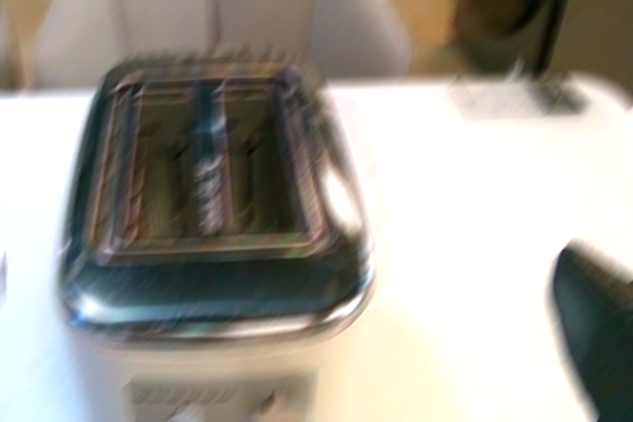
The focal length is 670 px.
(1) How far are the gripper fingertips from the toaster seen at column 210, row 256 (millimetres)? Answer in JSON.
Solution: {"value_mm": 214}
